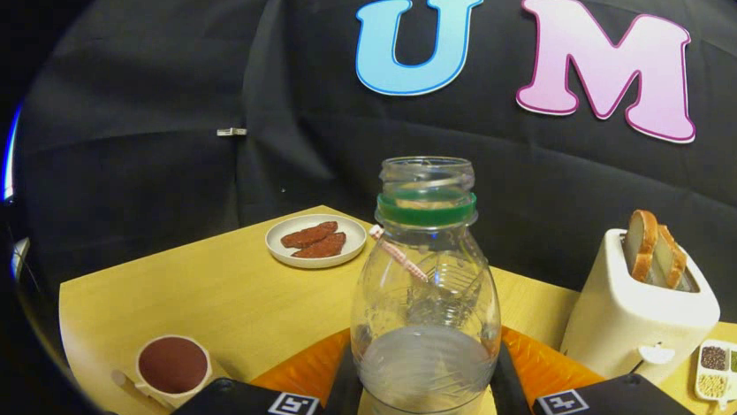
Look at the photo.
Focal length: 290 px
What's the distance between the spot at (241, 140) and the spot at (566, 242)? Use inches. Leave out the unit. 41.5
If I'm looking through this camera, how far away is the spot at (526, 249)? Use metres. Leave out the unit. 0.492
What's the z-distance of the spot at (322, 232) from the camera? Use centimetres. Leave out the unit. 60.0
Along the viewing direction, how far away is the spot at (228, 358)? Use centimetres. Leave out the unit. 26.6
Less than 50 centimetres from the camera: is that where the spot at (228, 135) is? no
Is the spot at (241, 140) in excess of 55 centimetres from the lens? yes
